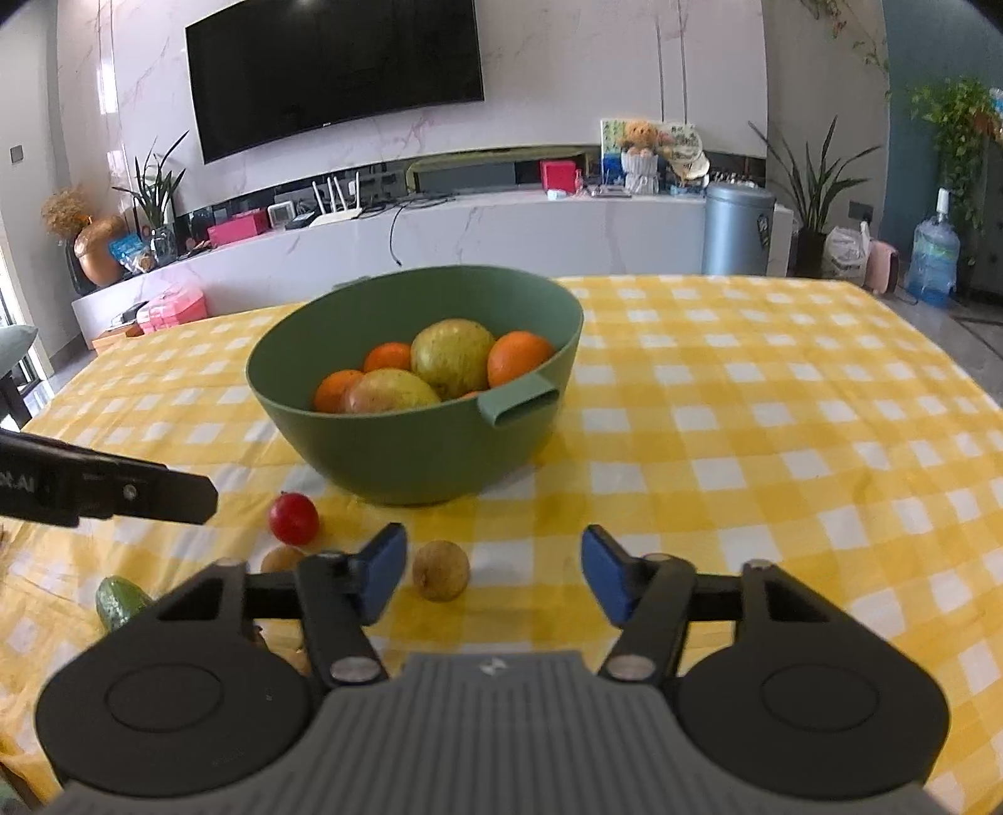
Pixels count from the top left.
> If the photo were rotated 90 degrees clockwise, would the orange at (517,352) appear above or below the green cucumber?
below
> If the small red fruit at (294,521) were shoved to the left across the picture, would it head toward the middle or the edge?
the edge
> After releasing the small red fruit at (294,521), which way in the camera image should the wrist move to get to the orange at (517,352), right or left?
right
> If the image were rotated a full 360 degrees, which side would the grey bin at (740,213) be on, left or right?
right
